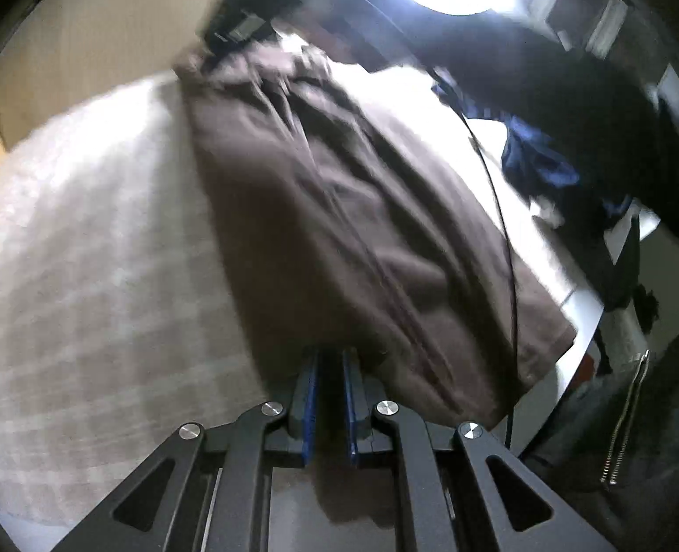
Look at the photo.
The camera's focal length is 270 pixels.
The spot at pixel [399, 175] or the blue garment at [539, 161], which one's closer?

Looks like the spot at pixel [399, 175].

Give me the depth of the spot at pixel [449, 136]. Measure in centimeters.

About 31.5 cm.

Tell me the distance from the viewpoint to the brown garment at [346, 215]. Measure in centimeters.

Looks like 17.1 cm.

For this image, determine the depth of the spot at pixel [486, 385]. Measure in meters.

It's roughly 0.142 m from the lens.

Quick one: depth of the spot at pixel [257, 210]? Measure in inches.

The camera is 6.5 in from the spot at pixel [257, 210].

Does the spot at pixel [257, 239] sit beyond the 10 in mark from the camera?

No

